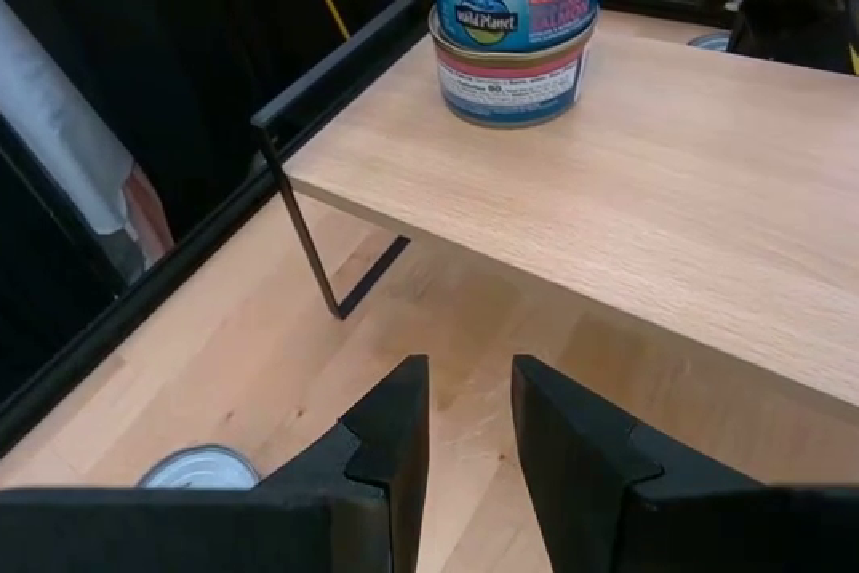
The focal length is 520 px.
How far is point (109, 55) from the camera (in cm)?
116.4
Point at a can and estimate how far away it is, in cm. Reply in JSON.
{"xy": [509, 88], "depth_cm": 26.4}
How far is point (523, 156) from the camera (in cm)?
27.0
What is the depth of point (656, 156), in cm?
25.8
